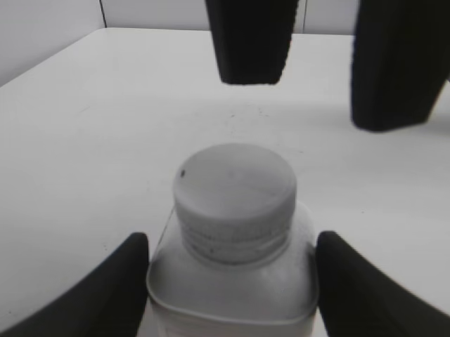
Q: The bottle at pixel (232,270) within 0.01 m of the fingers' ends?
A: No.
